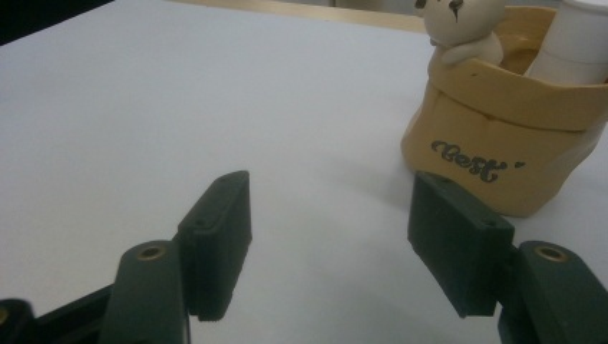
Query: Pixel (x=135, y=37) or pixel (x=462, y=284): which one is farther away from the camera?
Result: pixel (x=135, y=37)
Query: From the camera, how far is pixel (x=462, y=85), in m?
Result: about 0.128 meters
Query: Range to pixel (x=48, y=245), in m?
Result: about 0.178 meters
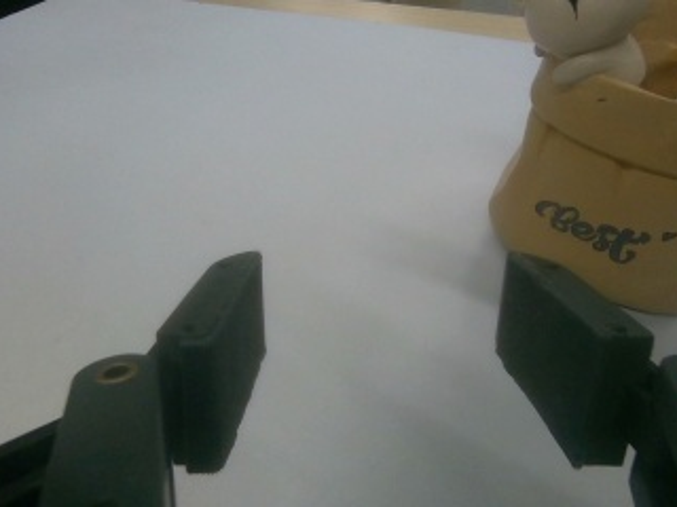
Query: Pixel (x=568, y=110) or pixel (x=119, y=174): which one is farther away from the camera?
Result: pixel (x=119, y=174)
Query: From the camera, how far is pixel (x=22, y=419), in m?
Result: about 0.156 meters
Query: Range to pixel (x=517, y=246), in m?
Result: about 0.168 meters
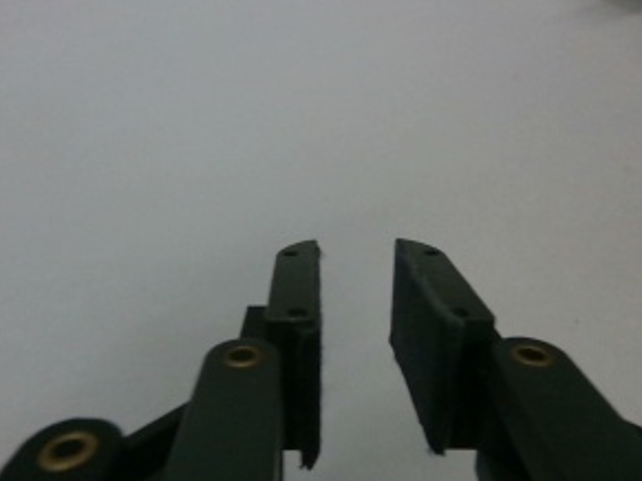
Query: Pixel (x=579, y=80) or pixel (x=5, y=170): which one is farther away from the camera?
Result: pixel (x=579, y=80)
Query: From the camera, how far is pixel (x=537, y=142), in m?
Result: about 0.231 meters
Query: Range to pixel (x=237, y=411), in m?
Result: about 0.062 meters
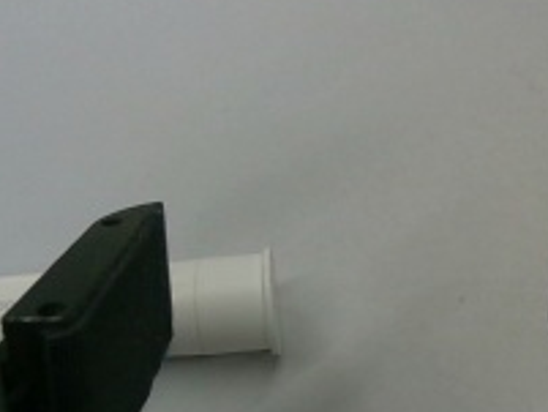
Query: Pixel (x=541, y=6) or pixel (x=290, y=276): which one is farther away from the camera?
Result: pixel (x=541, y=6)
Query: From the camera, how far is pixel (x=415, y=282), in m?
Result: about 0.170 meters
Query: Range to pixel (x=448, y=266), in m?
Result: about 0.172 meters
